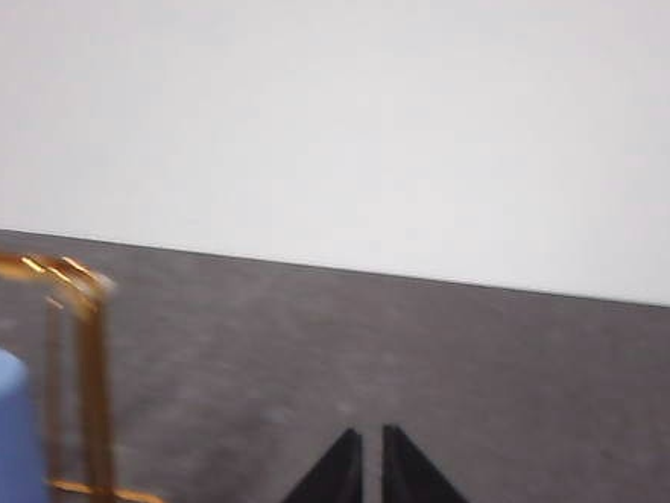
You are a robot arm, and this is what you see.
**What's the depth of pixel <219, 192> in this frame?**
795 millimetres.

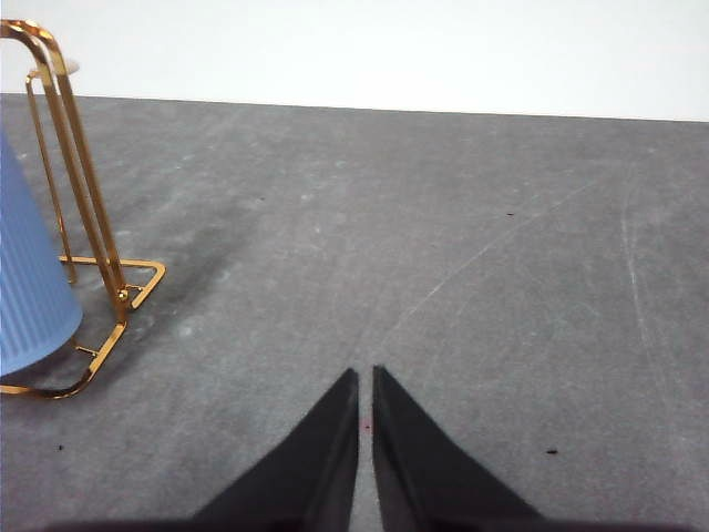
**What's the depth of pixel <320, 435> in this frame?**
88 millimetres.

